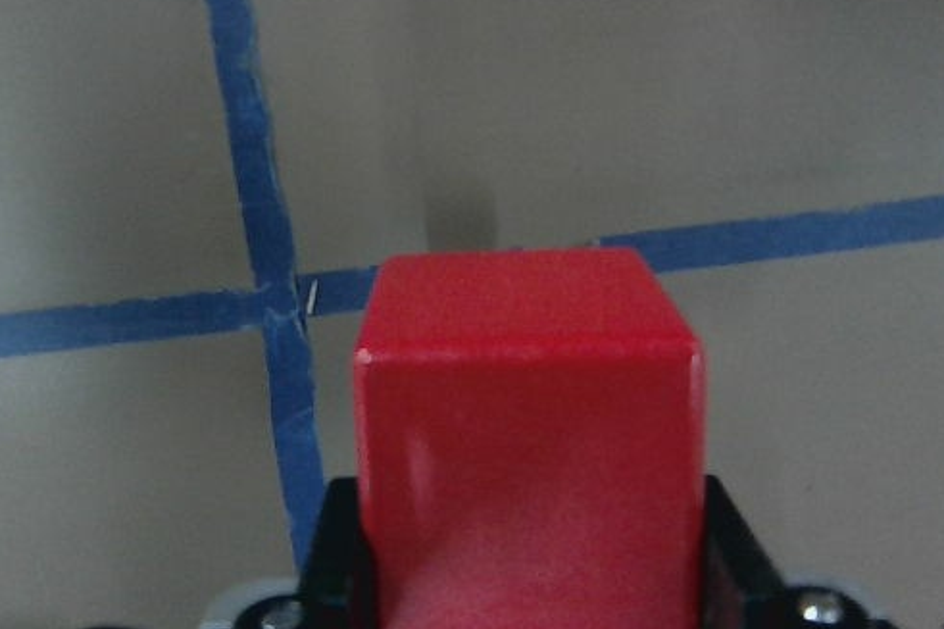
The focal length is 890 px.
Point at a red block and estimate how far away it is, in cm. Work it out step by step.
Pixel: (529, 383)
Edges: (360, 454), (702, 444)
Size in pixels = √((702 - 360)² + (454 - 444)²) = 342 px
Physical size ≈ 5.1 cm
Depth = focal length · physical size / size in pixels = 890 · 5.1 / 342 = 13.3 cm
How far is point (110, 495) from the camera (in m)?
0.205
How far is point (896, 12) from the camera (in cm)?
18.5
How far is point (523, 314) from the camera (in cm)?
14.2
